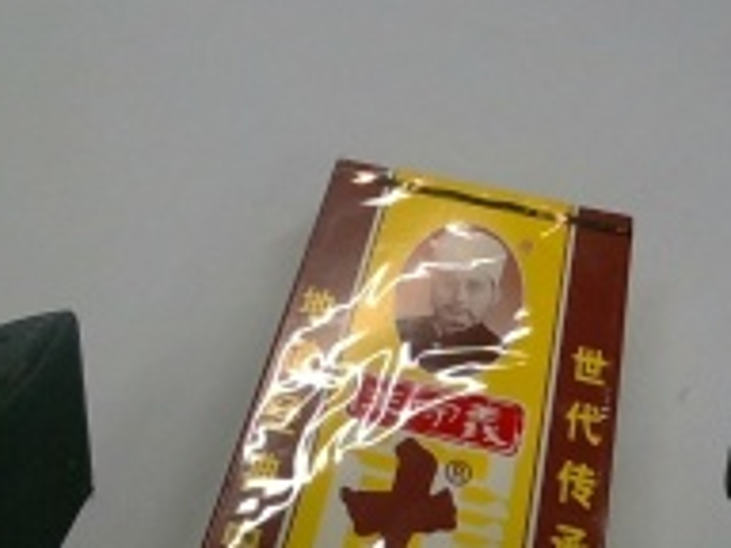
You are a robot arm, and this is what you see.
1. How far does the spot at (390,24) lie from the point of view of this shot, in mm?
About 222 mm.
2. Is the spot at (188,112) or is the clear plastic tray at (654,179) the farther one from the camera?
No clear plastic tray visible.
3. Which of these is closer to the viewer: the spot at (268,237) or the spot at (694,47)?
The spot at (268,237).
